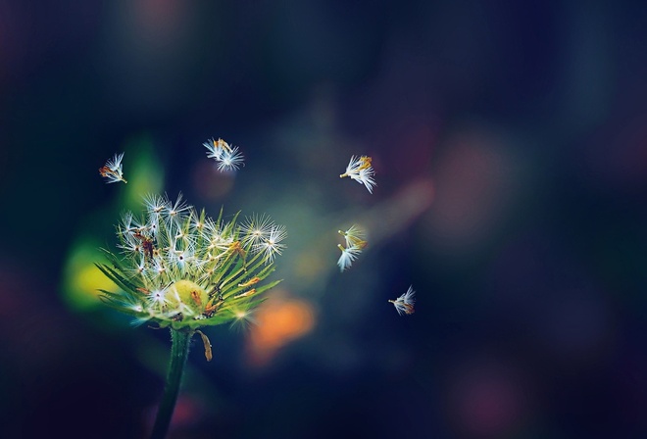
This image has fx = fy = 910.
For a two-finger grasp, how wide is the flower @ (189, 267)?
Answer: 3.2 centimetres
Could you estimate how far the flower @ (189, 267) is from the camera?
Answer: 16.9 centimetres
